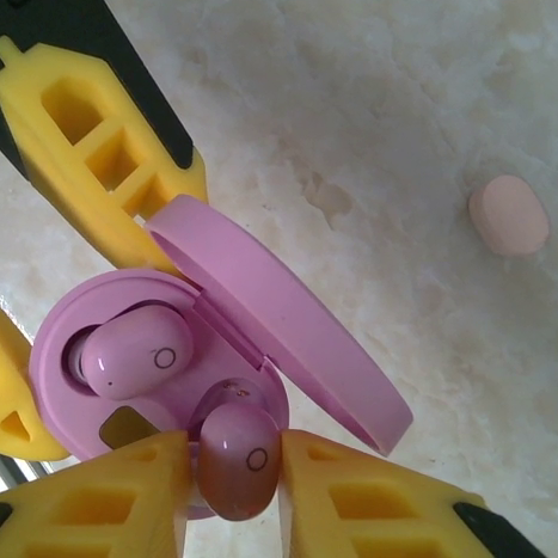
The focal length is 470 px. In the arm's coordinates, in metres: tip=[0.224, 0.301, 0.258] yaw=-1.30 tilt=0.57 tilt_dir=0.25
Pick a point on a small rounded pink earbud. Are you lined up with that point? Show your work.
Small rounded pink earbud: at (132, 354)
Where the gripper would land: (232, 453)
Offset right in the picture ≈ -0.018 m
Offset up in the picture ≈ 0.020 m
Picture right, in the arm's axes = (cos(yaw), sin(yaw)) = (cos(-1.30), sin(-1.30)) = (0.267, -0.964)
Picture up, in the arm's axes = (-sin(yaw), cos(yaw)) = (0.964, 0.267)
Move = offset right × picture right + offset up × picture up = -0.018 × (0.267, -0.964) + 0.020 × (0.964, 0.267) = (0.014, 0.023) m
Target = tip + move = (0.224, 0.301) + (0.014, 0.023) = (0.238, 0.324) m
Length of the move = √(0.014² + 0.023²) = 0.027 m
Lined up (within 0.02 m)? 0.027 ≥ 0.02, so no
